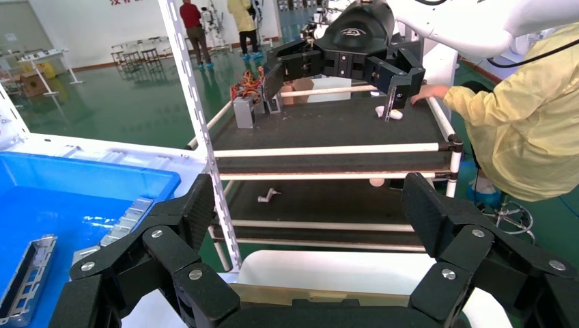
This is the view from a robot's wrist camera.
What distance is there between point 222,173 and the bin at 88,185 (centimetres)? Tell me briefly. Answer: About 74 cm apart.
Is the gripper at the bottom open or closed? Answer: Open
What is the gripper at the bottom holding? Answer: Nothing
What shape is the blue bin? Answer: The blue bin is rectangular.
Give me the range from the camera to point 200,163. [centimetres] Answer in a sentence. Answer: Point 200,163 sits about 67 cm away.
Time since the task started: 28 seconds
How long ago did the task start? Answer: 28 seconds
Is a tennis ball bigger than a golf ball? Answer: Yes, a tennis ball is bigger than a golf ball.
